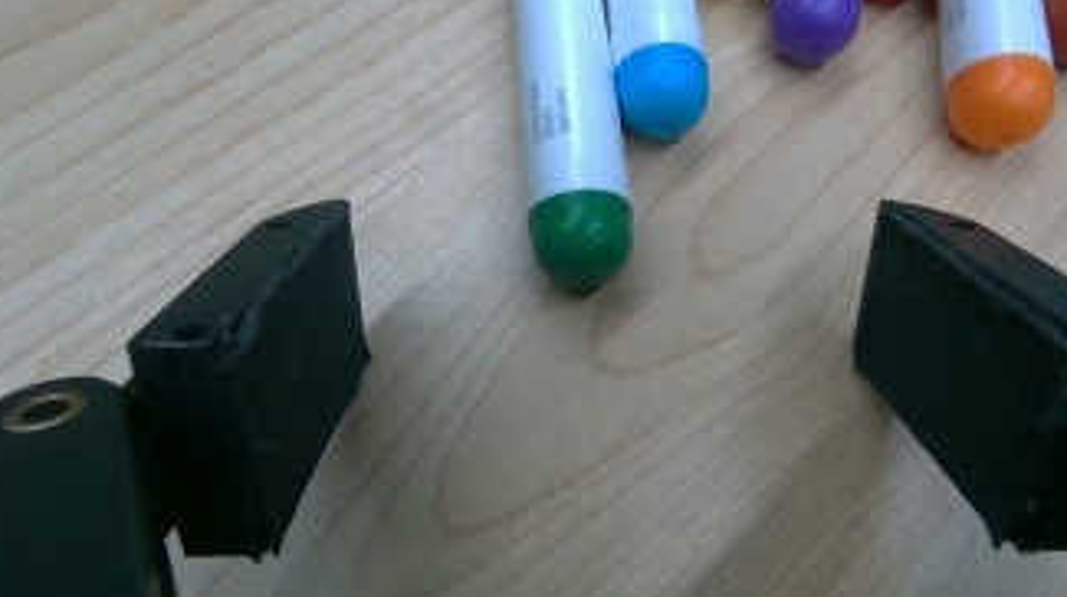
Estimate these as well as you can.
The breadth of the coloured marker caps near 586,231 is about 13 mm.
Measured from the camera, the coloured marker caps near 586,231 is 96 mm away.
